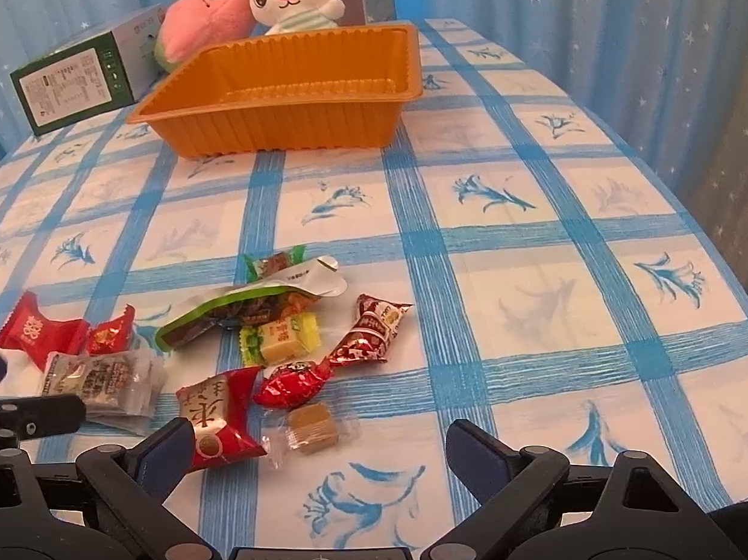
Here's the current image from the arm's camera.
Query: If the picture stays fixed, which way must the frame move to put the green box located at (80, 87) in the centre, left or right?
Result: left
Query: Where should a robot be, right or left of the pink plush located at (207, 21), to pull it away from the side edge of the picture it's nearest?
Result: right
